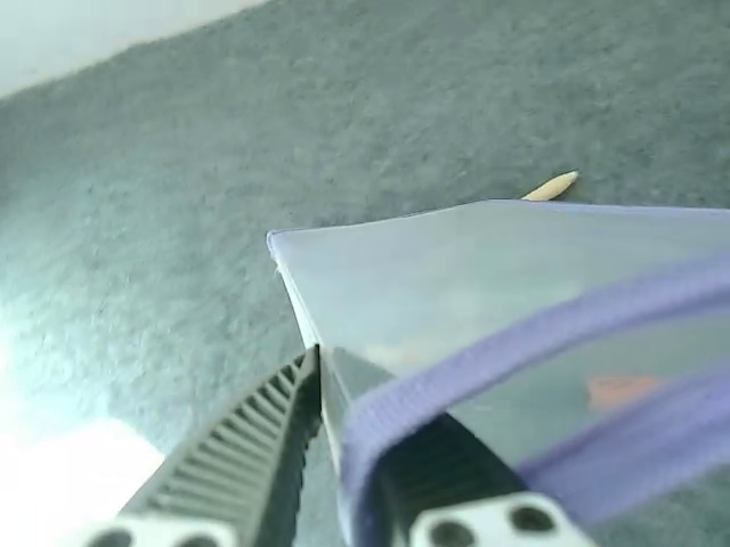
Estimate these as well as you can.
**the depth at point (705, 113)?**
34.5 cm

**If you measured from the camera, would point (264, 22) or point (71, 486) be closer?**
point (71, 486)

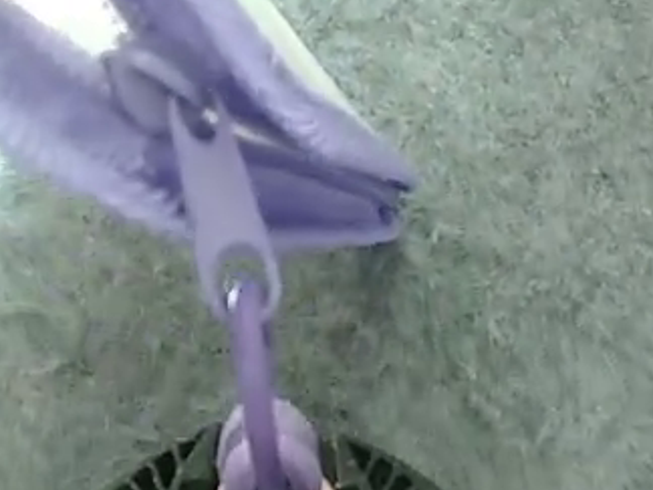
**the depth at point (571, 398)?**
26.7 cm

**If you measured from the camera, would point (301, 11) or point (47, 198) be closer?**
point (47, 198)

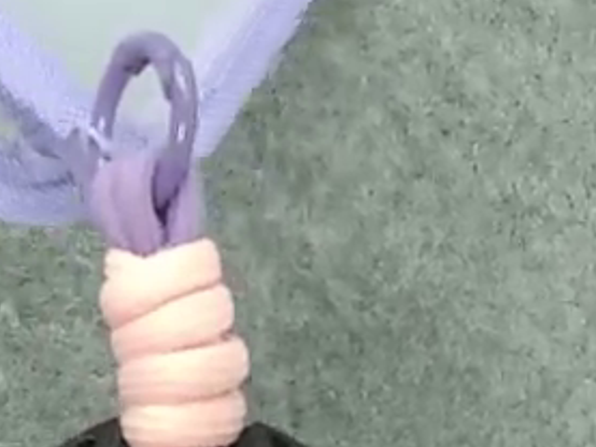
**the depth at point (566, 263)?**
36.1 cm

**If you measured from the camera, would point (310, 280) or point (575, 87) be closer?**
point (310, 280)

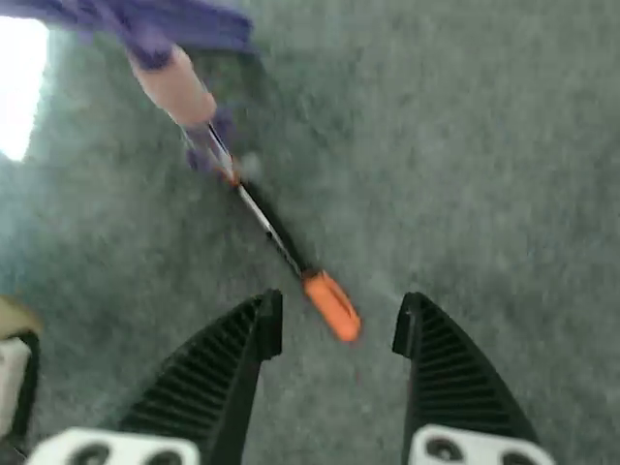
**the depth at point (454, 194)?**
26.4 cm

**If you measured from the camera, would point (204, 431) or point (5, 68) be closer?**
point (204, 431)

